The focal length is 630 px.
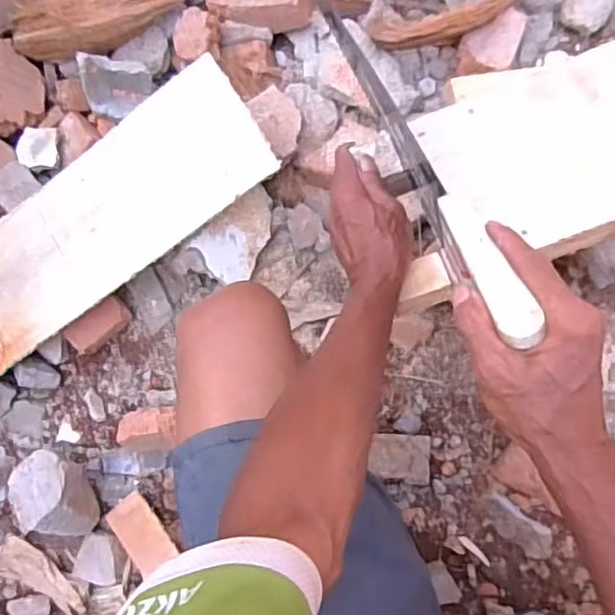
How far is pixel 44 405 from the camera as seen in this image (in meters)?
0.82

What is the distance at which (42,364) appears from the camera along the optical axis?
80.8cm

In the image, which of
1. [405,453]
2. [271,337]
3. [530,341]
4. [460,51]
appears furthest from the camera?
[460,51]

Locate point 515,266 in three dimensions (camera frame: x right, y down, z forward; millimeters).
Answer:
(125, -24, 377)

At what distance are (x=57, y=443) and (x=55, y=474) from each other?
0.313 ft

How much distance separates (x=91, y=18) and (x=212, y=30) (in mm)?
150

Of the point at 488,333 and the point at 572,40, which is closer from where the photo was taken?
the point at 488,333

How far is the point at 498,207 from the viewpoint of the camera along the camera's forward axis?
55.4 cm

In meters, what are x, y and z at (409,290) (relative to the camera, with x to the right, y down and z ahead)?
(0.090, -0.014, 0.556)

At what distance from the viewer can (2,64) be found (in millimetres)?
821

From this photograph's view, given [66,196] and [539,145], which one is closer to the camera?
[539,145]

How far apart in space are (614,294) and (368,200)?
1.242 ft

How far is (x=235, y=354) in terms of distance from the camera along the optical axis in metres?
0.50

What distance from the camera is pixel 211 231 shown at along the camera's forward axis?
75.0 cm

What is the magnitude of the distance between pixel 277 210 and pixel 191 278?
0.14 metres

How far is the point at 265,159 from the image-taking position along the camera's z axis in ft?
2.30

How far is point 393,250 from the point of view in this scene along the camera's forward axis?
1.716 feet

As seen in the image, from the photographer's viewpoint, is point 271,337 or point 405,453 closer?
point 271,337

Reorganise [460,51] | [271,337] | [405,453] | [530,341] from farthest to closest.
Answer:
[460,51], [405,453], [271,337], [530,341]

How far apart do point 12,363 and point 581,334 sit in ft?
2.23

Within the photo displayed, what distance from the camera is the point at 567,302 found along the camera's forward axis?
1.166ft

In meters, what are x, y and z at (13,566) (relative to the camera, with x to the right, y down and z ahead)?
(-0.389, 0.344, 0.808)

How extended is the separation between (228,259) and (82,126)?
271 millimetres
